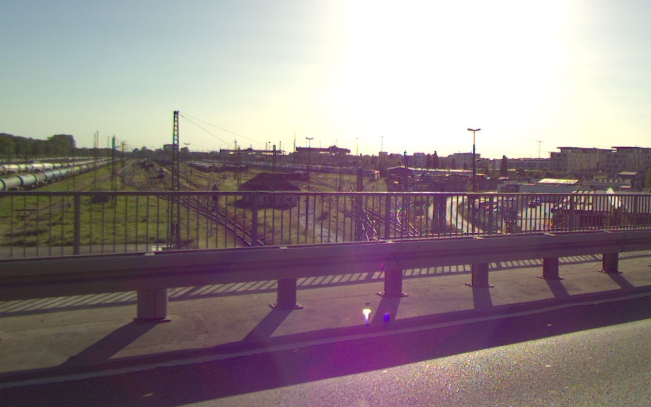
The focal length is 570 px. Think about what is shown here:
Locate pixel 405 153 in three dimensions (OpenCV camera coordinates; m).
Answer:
(9.83, -5.85, 68.76)

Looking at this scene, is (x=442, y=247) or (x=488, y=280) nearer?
(x=442, y=247)

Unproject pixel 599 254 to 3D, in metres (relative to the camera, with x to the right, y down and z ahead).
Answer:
(4.30, 0.78, 8.46)

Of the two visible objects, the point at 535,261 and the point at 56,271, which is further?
the point at 535,261

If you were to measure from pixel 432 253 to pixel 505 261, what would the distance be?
2.58 metres

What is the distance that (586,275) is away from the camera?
780 centimetres

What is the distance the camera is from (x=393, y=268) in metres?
6.76

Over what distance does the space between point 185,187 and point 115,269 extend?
10.4 feet

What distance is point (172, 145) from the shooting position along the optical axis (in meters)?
60.3

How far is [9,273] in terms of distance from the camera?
5.08m

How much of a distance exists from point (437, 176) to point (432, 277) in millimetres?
20170

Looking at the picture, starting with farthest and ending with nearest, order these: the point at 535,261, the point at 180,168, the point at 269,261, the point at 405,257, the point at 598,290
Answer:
the point at 180,168 > the point at 535,261 > the point at 598,290 > the point at 405,257 > the point at 269,261

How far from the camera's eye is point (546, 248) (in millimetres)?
7440

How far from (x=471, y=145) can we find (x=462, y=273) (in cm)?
3596

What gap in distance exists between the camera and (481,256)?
6948 millimetres

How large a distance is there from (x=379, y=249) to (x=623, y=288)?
3.68 m

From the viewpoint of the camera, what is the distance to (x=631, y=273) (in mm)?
8129

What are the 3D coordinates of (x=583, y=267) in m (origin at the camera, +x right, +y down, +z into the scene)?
(4.01, 0.96, 8.43)

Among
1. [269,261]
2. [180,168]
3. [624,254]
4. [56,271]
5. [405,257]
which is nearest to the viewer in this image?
[56,271]

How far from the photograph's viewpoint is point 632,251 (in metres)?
9.94

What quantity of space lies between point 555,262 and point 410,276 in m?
2.72

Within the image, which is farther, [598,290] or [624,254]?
[624,254]

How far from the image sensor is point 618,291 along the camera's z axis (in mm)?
7175
